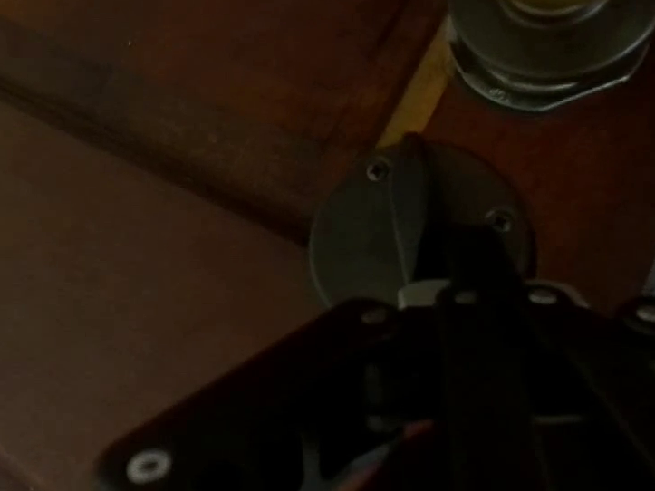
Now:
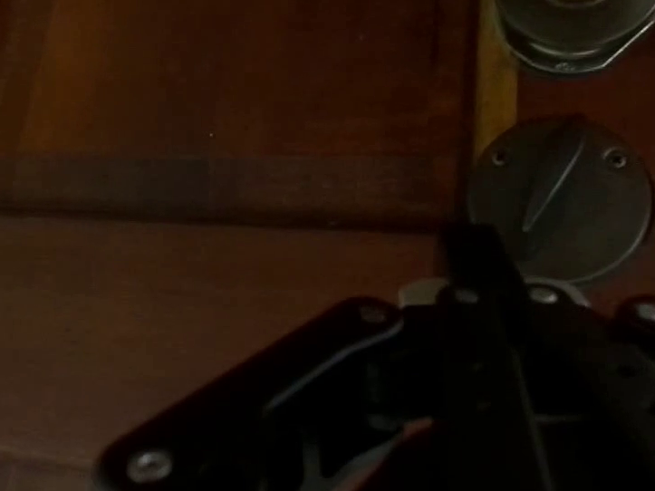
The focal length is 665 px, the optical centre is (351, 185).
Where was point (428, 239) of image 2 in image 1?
[267, 233]
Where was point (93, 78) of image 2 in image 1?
out of view
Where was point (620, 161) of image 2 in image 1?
[503, 225]
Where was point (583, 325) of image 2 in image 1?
on the gripper
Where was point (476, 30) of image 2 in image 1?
[441, 26]
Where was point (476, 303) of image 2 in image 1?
on the gripper
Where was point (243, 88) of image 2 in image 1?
[182, 6]
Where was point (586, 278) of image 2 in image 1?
hidden
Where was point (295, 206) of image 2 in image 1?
[171, 147]
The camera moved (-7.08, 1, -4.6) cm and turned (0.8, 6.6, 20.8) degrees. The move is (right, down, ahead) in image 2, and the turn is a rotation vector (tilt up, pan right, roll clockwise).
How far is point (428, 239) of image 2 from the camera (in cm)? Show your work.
In image 1: (267, 233)
Lens distortion: small
Without the rotation = (267, 233) rotated by (-0.8, -6.6, -20.8) degrees = (214, 284)
Disparity in x = 214 - 428 = -214 px
Pixels from centre = 214 - 351 = -137 px
Depth = (focal length * move right - pixels from centre * move ahead) / disparity = (665 * (-7.08) - (-137) * (-4.6)) / (-214) = (-4708.2 - 630.2) / (-214) = -5338.4 / (-214) = 24.9 cm
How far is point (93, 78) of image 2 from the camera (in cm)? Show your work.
In image 1: out of view, so can't triangulate
Depth: about 33.7 cm
